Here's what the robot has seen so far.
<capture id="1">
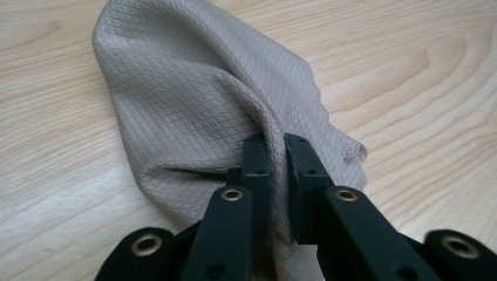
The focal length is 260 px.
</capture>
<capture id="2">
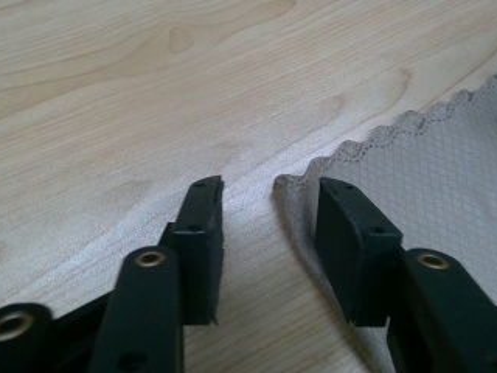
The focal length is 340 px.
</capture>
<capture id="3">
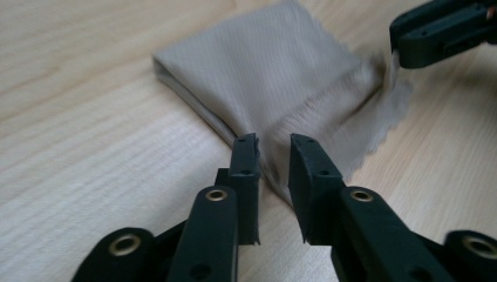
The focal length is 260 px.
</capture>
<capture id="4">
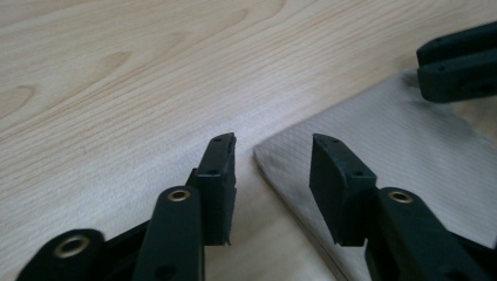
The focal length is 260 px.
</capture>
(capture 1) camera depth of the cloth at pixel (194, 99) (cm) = 9.2
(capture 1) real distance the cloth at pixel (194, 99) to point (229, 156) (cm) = 2.4
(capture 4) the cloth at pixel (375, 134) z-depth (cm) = 14.4
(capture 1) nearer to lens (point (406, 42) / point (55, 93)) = point (55, 93)
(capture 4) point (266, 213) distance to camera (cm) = 11.8
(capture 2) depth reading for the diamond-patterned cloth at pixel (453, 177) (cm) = 10.5
